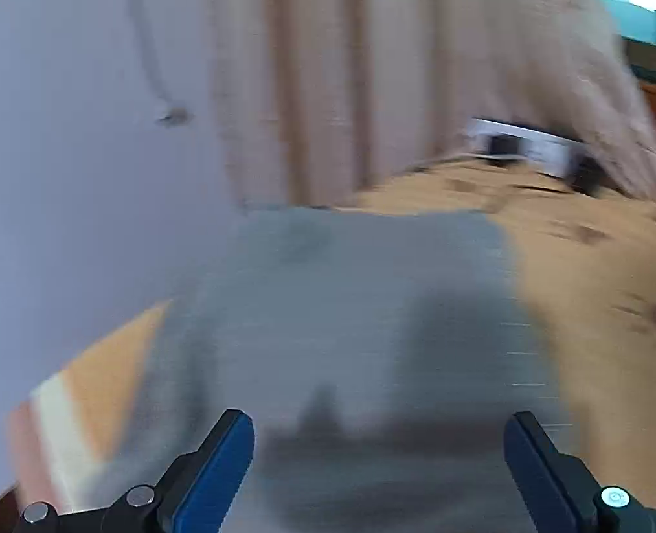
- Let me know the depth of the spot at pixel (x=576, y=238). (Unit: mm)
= 355
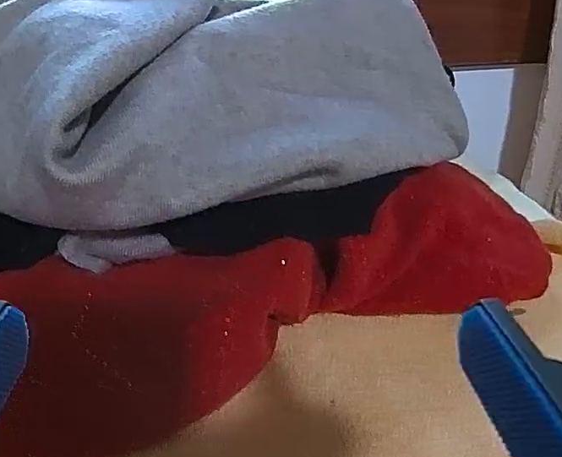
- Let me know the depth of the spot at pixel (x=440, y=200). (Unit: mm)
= 303
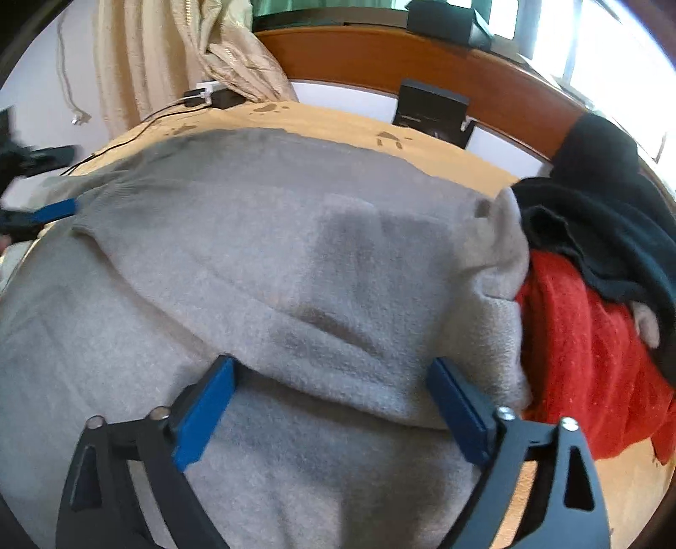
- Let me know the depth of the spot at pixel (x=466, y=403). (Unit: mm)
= 75
